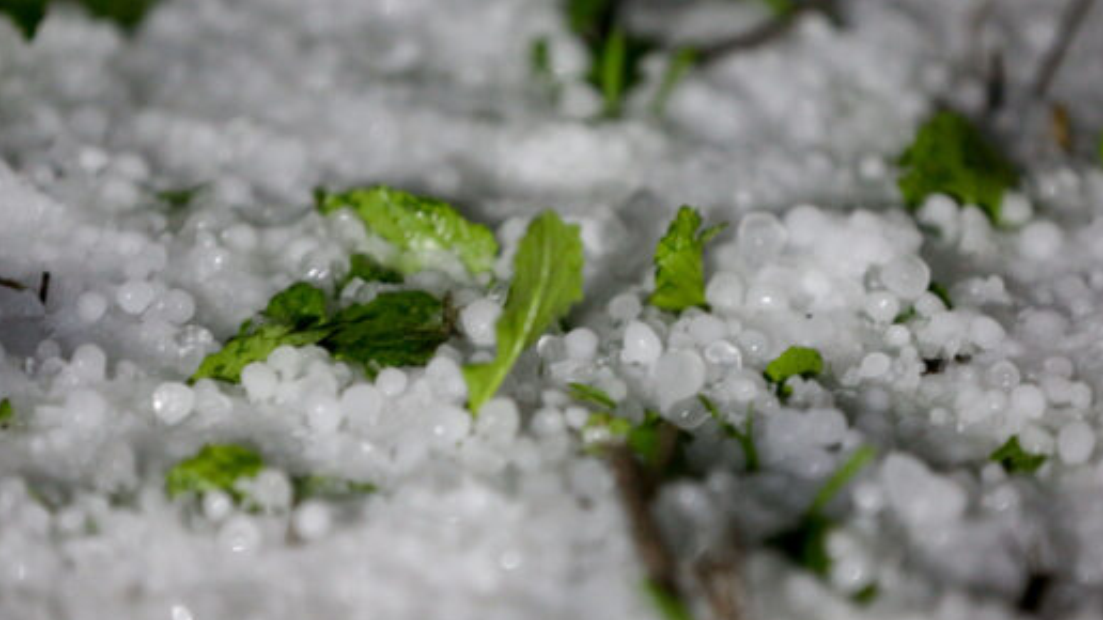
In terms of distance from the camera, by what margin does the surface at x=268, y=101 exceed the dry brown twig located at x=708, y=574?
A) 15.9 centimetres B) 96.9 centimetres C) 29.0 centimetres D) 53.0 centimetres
A

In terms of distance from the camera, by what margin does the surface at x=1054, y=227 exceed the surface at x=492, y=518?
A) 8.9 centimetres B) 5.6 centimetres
A

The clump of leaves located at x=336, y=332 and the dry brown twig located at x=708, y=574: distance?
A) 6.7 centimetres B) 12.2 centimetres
B

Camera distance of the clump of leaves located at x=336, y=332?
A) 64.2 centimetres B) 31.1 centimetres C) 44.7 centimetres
C

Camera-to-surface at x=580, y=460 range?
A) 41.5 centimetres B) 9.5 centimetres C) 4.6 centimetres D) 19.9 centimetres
A

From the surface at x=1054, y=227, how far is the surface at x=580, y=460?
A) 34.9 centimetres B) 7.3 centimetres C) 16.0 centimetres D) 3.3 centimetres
C

